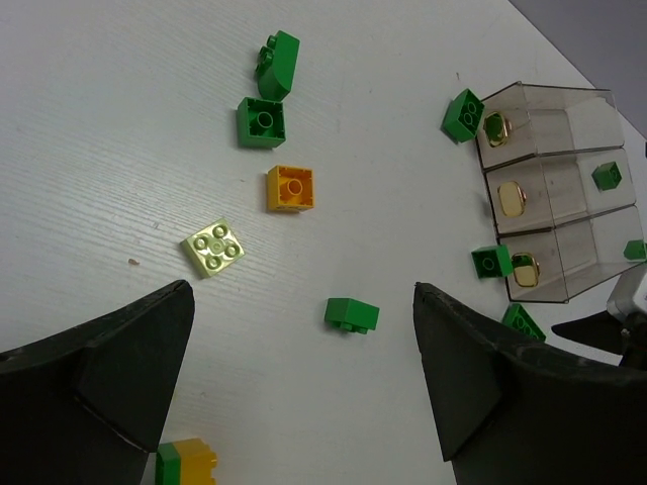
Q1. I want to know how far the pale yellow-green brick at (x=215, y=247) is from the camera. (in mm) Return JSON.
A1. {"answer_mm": 279}

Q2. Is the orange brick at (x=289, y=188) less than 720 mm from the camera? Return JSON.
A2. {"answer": true}

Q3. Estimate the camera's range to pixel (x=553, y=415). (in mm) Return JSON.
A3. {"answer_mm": 60}

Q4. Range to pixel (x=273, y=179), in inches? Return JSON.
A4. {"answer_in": 12.3}

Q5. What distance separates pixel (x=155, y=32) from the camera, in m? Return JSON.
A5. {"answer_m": 0.292}

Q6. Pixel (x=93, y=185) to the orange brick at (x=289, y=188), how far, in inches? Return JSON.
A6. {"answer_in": 5.3}

